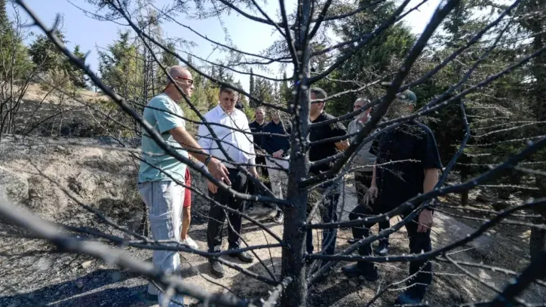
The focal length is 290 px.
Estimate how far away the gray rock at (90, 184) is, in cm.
458.6
